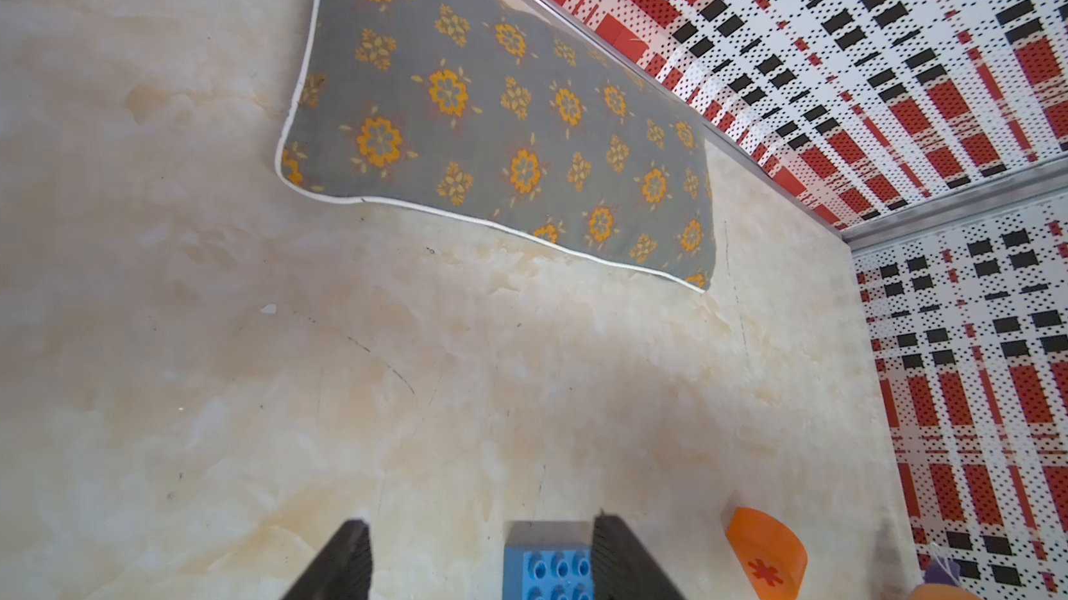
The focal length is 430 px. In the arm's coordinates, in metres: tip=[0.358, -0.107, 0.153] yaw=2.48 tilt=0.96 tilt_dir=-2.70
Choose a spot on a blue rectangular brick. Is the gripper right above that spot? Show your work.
Blue rectangular brick: pixel (550, 576)
Spot straight below the gripper: (321, 500)
Offset right in the image ~ 0.125 m
Offset up in the image ~ -0.041 m
Image right, in the arm's axes = (cos(yaw), sin(yaw)) = (cos(2.48), sin(2.48)) = (-0.789, 0.614)
Image up, in the arm's axes = (-sin(yaw), cos(yaw)) = (-0.614, -0.789)
Move = offset right * image right + offset up * image up = 0.125 * (-0.789, 0.614) + (-0.041) * (-0.614, -0.789) = (-0.073, 0.109) m
Target = tip + move = (0.358, -0.107) + (-0.073, 0.109) = (0.285, 0.002) m
Length of the move = sqrt((-0.073)**2 + 0.109**2) = 0.131 m
Lined up (within 0.02 m)? 0.131 >= 0.02, so no
